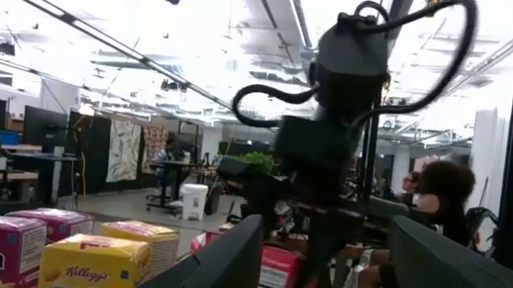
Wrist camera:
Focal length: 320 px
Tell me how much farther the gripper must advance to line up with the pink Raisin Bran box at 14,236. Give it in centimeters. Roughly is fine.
Around 15 cm
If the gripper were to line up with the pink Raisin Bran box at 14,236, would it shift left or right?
Left
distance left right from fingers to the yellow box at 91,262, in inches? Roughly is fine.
Left 7 in
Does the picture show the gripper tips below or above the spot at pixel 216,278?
Above
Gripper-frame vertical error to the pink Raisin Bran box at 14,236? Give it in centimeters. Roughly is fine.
Down 9 cm
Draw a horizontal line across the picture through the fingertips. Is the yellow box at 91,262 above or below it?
Below
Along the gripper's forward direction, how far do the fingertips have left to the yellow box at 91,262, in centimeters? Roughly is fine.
Around 12 cm
